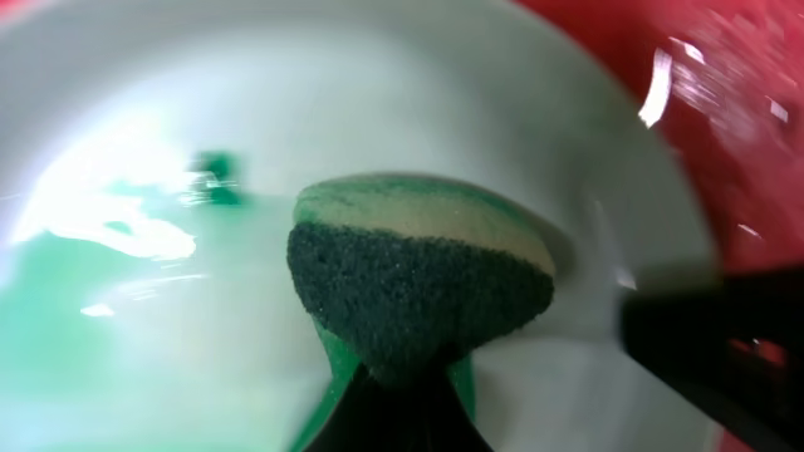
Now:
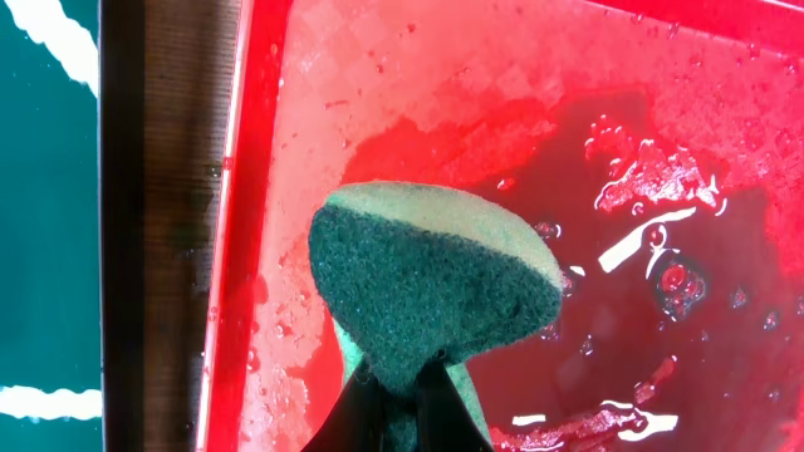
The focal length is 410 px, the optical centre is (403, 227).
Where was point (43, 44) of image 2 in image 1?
out of view
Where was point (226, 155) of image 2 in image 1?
out of view
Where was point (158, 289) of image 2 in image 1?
out of view
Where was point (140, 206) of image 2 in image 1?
out of view
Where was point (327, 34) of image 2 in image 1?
out of view
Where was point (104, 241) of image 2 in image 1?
out of view
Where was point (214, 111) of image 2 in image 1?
out of view
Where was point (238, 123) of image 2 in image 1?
out of view
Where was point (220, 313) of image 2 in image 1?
out of view
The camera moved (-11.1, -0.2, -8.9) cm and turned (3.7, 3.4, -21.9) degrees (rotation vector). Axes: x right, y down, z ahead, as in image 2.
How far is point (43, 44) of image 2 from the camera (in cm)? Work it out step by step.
Same point in image 1: out of view, so can't triangulate
Depth ≈ 14.1 cm
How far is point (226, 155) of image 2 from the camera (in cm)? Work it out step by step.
Same point in image 1: out of view, so can't triangulate
Depth ≈ 14.2 cm
